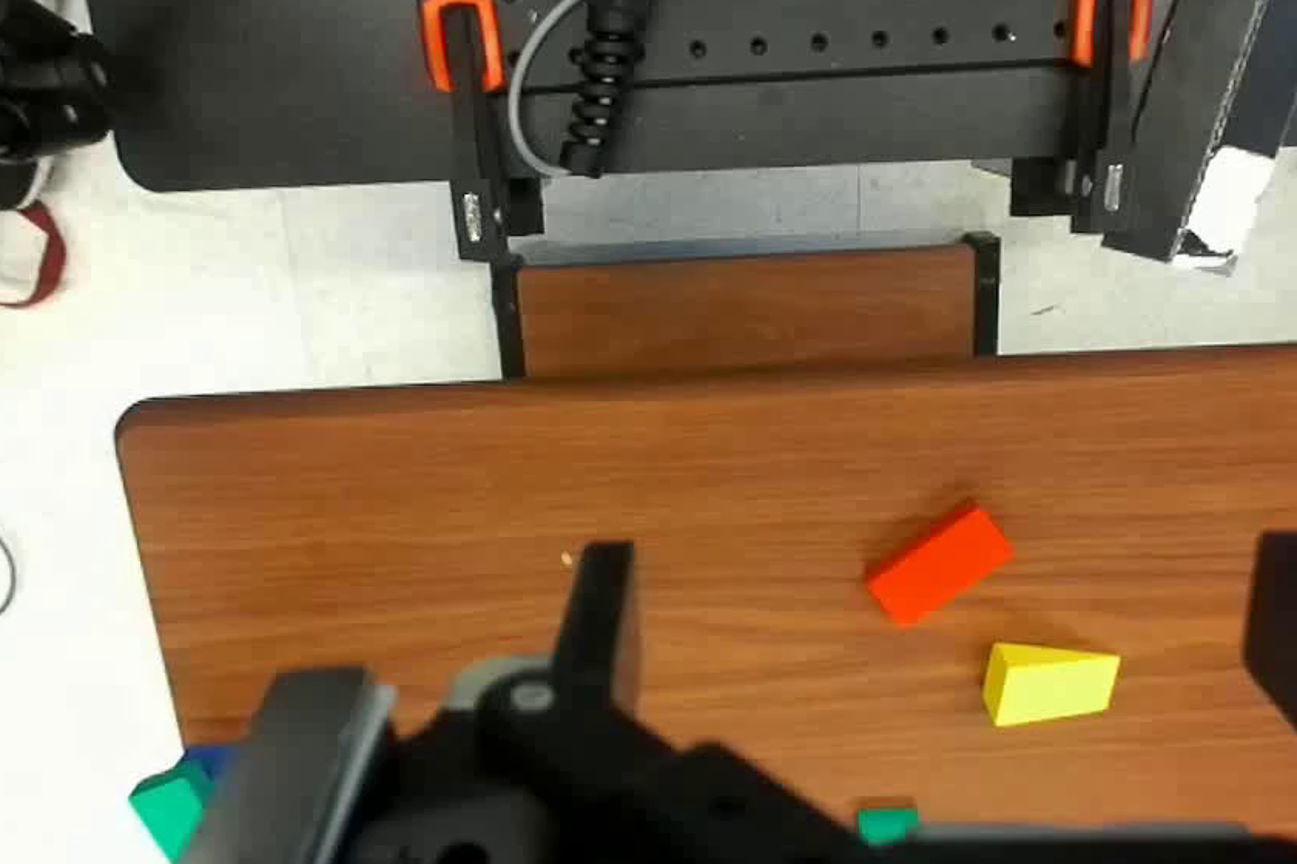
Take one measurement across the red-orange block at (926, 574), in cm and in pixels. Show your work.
Real span ~ 6.2 cm
Endpoints: (882, 606), (995, 526)
Span in pixels = sqrt((995 - 882)**2 + (606 - 526)**2) = 138 px
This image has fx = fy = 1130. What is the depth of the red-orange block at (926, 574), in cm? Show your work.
Distance from the camera = focal length * real span / span in pixels = 1130 * 6.2 / 138 = 50.8 cm
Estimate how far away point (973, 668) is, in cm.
53.4
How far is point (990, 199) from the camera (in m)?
1.222
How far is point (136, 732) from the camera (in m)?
1.463
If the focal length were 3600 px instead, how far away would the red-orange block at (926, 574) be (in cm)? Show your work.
Distance from the camera = focal length * real span / span in pixels = 3600 * 6.2 / 138 = 161.7 cm
